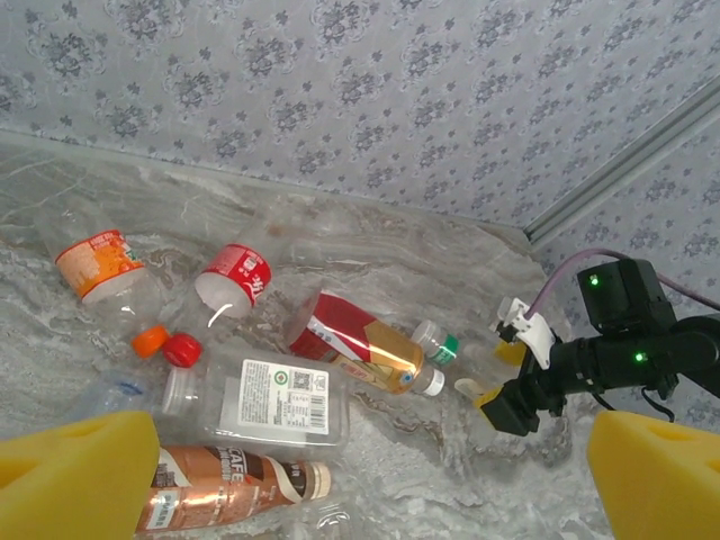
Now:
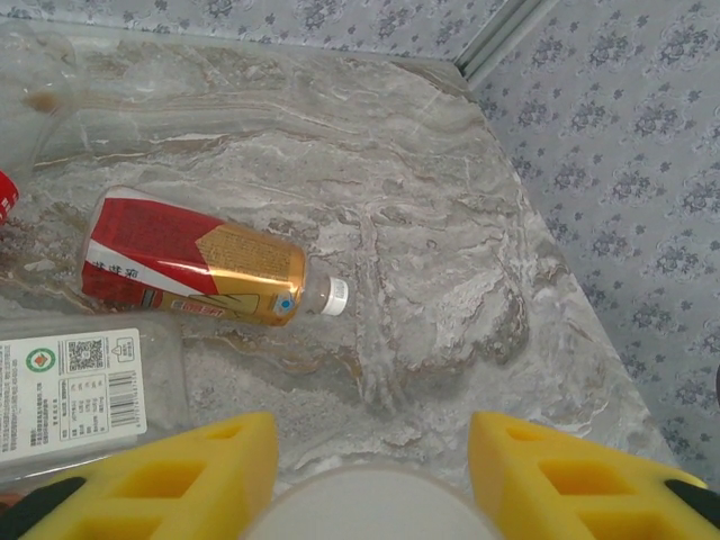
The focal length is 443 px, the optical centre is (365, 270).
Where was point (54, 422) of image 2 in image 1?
[284, 414]
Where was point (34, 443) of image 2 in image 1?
[275, 423]
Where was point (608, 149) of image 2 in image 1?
hidden
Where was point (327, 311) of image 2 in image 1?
[428, 391]
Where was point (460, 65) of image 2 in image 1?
[528, 232]
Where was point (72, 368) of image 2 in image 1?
[294, 386]
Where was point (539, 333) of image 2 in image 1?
[580, 451]
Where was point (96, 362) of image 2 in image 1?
[305, 386]
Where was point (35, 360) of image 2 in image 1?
[278, 377]
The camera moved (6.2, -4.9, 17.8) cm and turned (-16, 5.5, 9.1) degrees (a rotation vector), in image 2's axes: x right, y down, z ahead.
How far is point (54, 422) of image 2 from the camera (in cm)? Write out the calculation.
Match in image 1: (284, 414)
Lens distortion: small
Without the rotation = (284, 414) rotated by (16, -5.5, -9.1) degrees = (258, 301)
Disparity in x = 258 - 54 = 204 px
Pixels from centre = 258 - 365 = -107 px
Depth = (focal length * move right - pixels from centre * move ahead) / disparity = (443 * 6.2 - (-107) * 17.8) / 204 = (2746.6 - (-1904.6)) / 204 = 4651.2 / 204 = 22.8 cm
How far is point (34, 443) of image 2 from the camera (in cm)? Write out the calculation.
Match in image 1: (275, 423)
Lens distortion: small
Without the rotation = (275, 423) rotated by (16, -5.5, -9.1) degrees = (251, 311)
Disparity in x = 251 - 34 = 217 px
Pixels from centre = 251 - 365 = -114 px
Depth = (focal length * move right - pixels from centre * move ahead) / disparity = (443 * 6.2 - (-114) * 17.8) / 217 = (2746.6 - (-2029.2)) / 217 = 4775.8 / 217 = 22.0 cm
